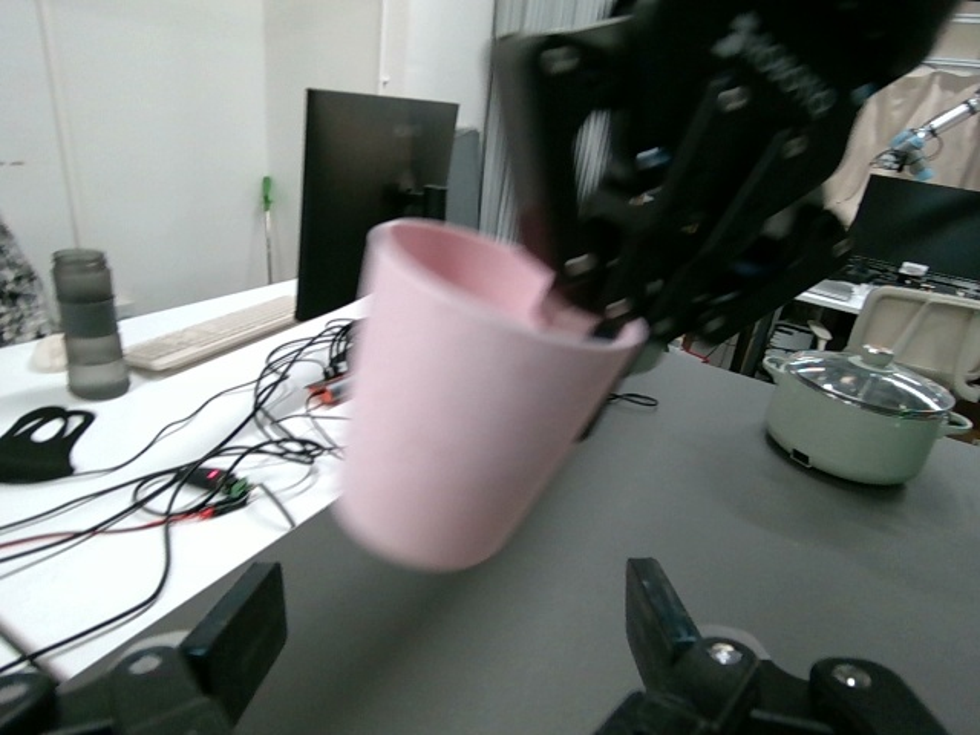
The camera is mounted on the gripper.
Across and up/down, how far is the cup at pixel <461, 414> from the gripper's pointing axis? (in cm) right 0.1 cm / up 5.1 cm
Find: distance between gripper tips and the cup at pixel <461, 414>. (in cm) ~5.1 cm
